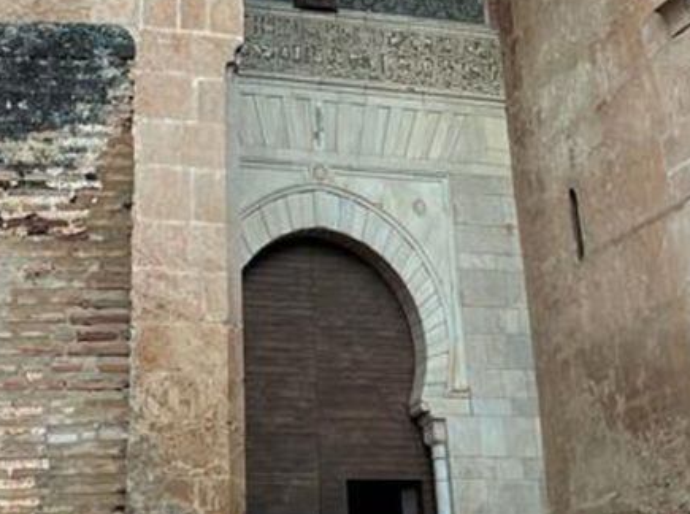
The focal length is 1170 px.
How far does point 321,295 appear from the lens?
9.73 metres

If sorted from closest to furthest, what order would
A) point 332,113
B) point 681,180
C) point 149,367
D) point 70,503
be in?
point 70,503 < point 149,367 < point 681,180 < point 332,113

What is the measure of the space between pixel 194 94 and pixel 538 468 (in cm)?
446

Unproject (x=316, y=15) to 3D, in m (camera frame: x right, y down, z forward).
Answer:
(-0.25, -2.13, 10.29)

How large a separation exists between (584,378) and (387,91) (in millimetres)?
3047

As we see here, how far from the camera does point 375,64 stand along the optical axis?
1036cm

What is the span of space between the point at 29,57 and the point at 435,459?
6349 millimetres

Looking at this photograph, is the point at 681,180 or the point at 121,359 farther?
the point at 681,180

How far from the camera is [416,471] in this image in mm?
9435

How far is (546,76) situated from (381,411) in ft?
10.5

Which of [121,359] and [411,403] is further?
[411,403]

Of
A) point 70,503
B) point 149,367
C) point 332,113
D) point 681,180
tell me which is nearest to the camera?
point 70,503

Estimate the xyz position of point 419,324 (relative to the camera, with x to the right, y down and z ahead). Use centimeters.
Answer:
(62, 56, 973)

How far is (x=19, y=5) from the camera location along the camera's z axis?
6.77 m

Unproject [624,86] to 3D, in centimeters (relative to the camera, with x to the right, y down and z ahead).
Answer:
(216, -132, 904)

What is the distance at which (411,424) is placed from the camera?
959 centimetres

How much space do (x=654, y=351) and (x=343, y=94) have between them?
350cm

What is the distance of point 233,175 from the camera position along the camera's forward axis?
7.26 m

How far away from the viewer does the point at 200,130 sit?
6984 mm

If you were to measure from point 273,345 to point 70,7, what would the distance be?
361 centimetres

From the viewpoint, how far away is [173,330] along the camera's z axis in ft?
21.4

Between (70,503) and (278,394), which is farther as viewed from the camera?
(278,394)

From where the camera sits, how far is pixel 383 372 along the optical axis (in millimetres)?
9702
